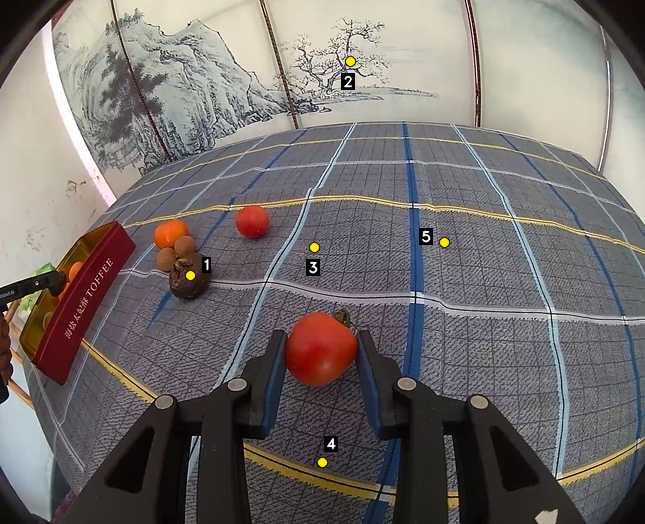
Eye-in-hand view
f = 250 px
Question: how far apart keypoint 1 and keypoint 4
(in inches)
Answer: 6.4 in

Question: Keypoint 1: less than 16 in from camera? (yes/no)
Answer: yes

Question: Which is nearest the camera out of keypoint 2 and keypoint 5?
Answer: keypoint 5

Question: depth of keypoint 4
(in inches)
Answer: 3.7 in

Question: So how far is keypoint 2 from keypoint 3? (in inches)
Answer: 21.7 in

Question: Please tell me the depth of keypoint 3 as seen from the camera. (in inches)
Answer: 7.9 in

